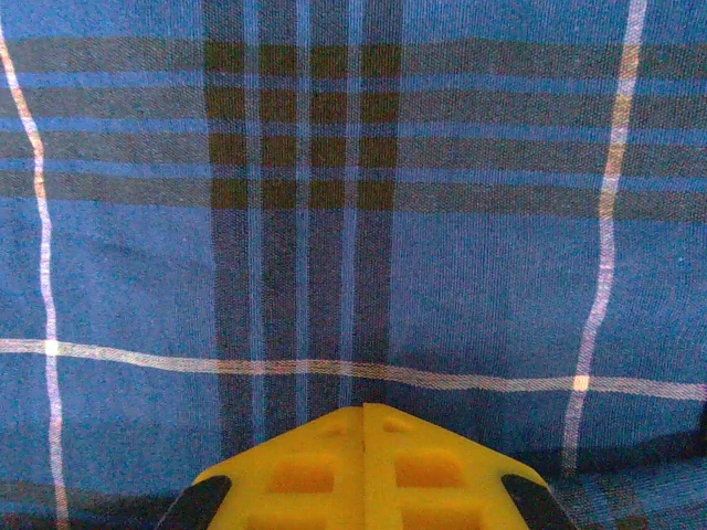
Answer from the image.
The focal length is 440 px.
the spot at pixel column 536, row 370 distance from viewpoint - 0.096 m.
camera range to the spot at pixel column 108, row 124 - 0.095 m.
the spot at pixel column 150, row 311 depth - 0.102 m.
